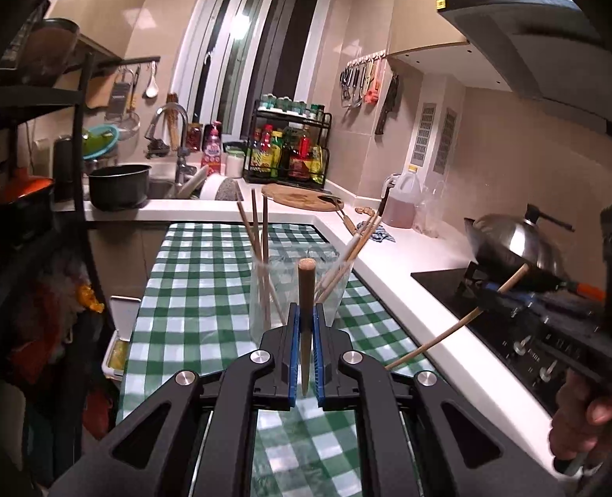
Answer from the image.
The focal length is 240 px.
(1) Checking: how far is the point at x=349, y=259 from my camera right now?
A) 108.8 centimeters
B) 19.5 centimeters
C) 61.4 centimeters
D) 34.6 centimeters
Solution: D
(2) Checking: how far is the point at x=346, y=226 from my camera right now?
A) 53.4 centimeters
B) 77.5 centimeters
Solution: B
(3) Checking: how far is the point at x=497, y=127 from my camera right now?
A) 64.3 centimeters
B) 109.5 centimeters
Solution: A
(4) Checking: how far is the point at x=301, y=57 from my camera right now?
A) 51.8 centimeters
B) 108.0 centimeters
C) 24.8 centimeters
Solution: B
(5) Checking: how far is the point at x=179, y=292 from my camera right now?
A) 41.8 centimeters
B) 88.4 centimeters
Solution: A
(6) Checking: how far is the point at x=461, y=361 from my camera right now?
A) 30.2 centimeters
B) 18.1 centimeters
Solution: A
